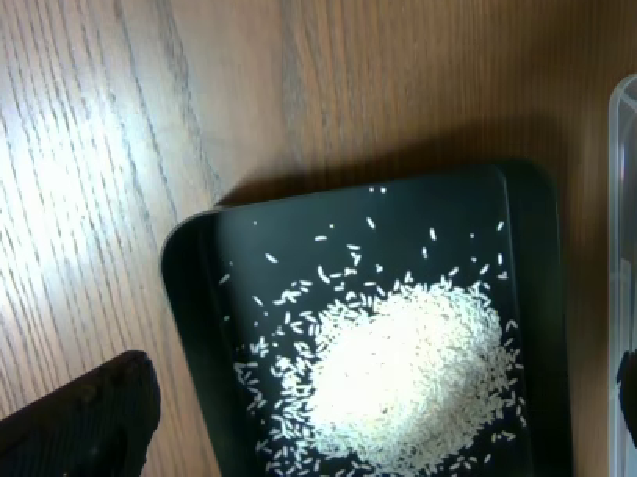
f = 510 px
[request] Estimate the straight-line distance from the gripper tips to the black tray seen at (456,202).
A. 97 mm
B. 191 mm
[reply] B. 191 mm
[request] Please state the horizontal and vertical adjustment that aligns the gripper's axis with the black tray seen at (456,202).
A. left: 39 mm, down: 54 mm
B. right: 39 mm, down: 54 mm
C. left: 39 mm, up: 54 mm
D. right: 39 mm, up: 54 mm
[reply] B. right: 39 mm, down: 54 mm
